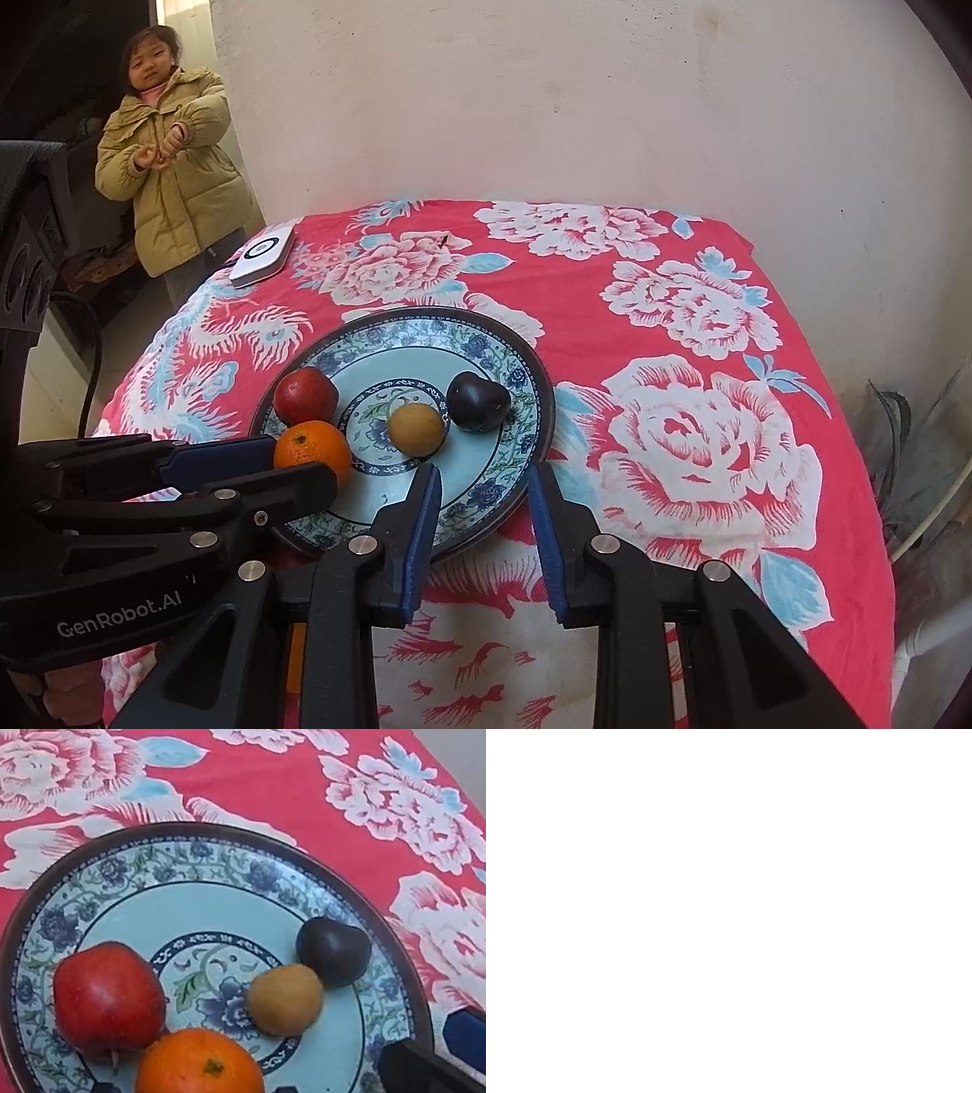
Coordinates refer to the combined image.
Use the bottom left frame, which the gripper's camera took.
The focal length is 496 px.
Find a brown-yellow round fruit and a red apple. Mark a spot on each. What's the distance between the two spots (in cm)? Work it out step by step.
Brown-yellow round fruit: at (285, 998), depth ~ 15.0 cm
Red apple: at (107, 1007), depth ~ 12.6 cm
Difference in the image plane ~ 5.0 cm
Depth difference = 15.0 - 12.6 = 2.4 cm
Total distance = sqrt(difference in the image plane**2 + depth difference**2) = sqrt(5.0**2 + 2.4**2) = 5.5 cm
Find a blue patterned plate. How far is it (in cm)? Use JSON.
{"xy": [212, 841], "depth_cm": 19.4}
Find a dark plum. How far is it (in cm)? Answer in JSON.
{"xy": [333, 950], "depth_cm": 16.5}
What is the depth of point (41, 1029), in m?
0.139
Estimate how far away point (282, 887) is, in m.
0.196
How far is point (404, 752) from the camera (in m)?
0.333
